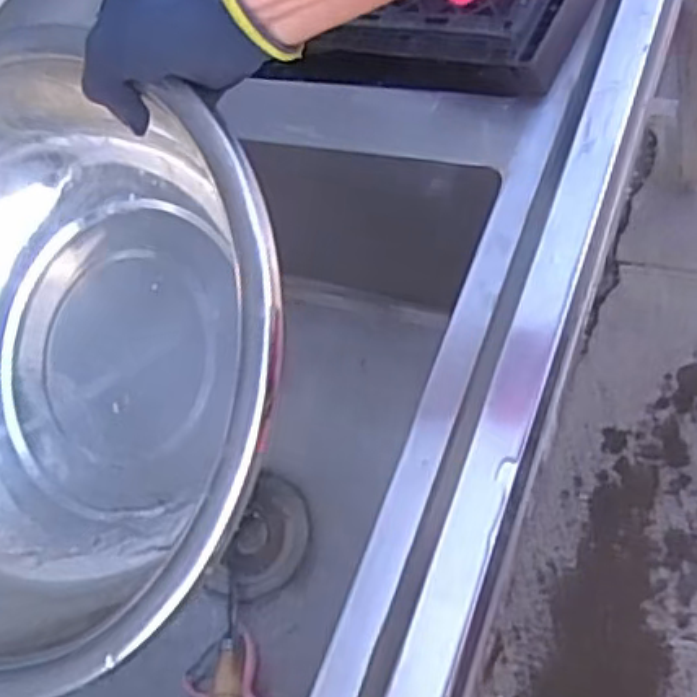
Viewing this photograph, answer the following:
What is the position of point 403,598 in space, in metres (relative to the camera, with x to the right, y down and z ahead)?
(0.030, 0.136, 0.533)

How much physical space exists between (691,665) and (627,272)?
55.8 centimetres

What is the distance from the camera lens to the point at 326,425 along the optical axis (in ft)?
2.795

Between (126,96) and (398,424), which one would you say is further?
(398,424)

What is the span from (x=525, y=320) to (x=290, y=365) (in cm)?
34.1

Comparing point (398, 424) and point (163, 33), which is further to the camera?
point (398, 424)

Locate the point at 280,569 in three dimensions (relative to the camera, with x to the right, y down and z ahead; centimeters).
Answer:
(-5.9, 18.4, 81.2)

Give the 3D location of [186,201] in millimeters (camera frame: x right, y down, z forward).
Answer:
(-102, -94, 565)

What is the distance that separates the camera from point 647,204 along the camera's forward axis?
1469 millimetres

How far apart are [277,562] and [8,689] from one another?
367 mm

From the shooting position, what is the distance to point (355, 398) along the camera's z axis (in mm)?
862

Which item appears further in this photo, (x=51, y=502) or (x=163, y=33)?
(x=51, y=502)

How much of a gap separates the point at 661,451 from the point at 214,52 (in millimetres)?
1043

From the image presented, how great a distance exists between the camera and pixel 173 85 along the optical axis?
0.445 metres

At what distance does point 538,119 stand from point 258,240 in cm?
31.6

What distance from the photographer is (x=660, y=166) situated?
1.458 meters

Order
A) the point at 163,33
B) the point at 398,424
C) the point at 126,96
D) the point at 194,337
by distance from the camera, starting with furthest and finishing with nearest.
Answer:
the point at 398,424 > the point at 194,337 > the point at 126,96 > the point at 163,33

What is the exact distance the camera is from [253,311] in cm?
42.1

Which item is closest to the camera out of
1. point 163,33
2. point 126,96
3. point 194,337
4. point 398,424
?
point 163,33

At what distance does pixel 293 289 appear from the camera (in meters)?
0.919

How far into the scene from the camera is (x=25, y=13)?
810 mm

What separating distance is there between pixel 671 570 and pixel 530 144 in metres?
0.764

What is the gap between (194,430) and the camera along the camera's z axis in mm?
572
